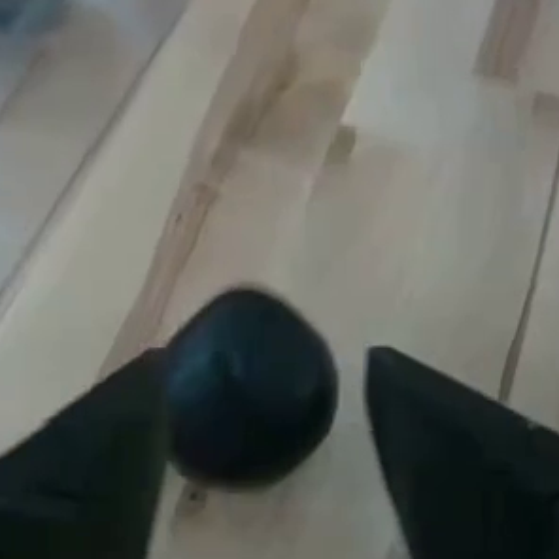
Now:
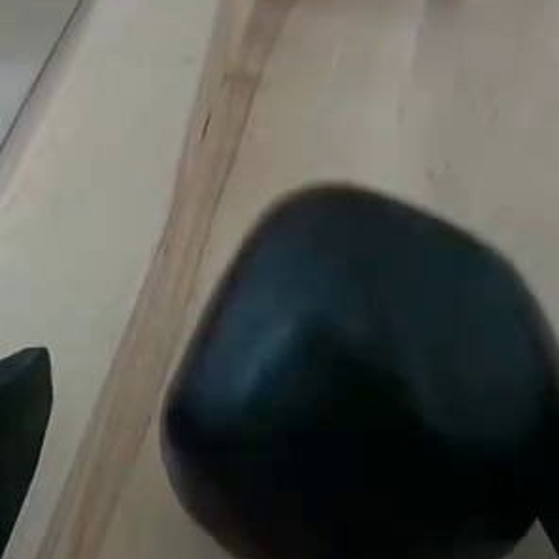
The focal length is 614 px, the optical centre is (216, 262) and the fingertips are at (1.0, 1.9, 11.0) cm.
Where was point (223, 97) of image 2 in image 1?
[193, 200]
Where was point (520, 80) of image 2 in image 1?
[373, 214]
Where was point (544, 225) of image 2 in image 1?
[370, 301]
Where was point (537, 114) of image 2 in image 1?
[379, 236]
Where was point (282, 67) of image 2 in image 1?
[232, 186]
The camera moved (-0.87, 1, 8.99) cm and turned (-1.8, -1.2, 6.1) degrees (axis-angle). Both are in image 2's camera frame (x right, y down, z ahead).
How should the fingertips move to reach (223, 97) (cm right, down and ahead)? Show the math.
Same point in image 1: (193, 200)
Lens distortion: small
Corrected for the turn = (193, 200) rotated by (1.8, 1.2, -6.1) degrees = (198, 183)
Shift in y = 183 − 97 = 86 px
Pixels from centre = 183 − 262 = -79 px
Depth = (focal length × move down − pixels from centre × move ahead) ÷ shift = (614 × 1 − (-79) × 8.99) ÷ 86 = (614 − (-710.21)) ÷ 86 = 1324.21 ÷ 86 = 15.4 cm
Right of the camera = (x − centre x) × depth ÷ focal length = (223 − 216) × 15.4 ÷ 614 = 0.2 cm
Down from the camera = (y − centre y) × depth ÷ focal length = (97 − 262) × 15.4 ÷ 614 = -4.1 cm
Offset = (right, down, depth) − fingertips = (0.2, -4.1, 15.4) − (1.0, 1.9, 11.0) = (-0.8, -6.0, 4.4) cm
Between the fingers? no
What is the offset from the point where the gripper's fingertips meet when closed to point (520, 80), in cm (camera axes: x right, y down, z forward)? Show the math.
Same point in image 1: (373, 214)
Lens distortion: small
Corrected for the turn = (373, 214) rotated by (1.8, 1.2, -6.1) degrees = (380, 177)
Shift in x = 380 − 520 = -140 px
Pixels from centre = 380 − 216 = 164 px
Depth = (focal length × move right − pixels from centre × move ahead) ÷ shift = (614 × (-0.87) − 164 × 8.99) ÷ (-140) = (-534.18 − 1474.36) ÷ (-140) = -2008.54 ÷ (-140) = 14.3 cm
Right of the camera = (x − centre x) × depth ÷ focal length = (520 − 216) × 14.3 ÷ 614 = 7.1 cm
Down from the camera = (y − centre y) × depth ÷ focal length = (80 − 262) × 14.3 ÷ 614 = -4.2 cm
Offset = (right, down, depth) − fingertips = (7.1, -4.2, 14.3) − (1.0, 1.9, 11.0) = (6.1, -6.1, 3.3) cm
Between the fingers? no
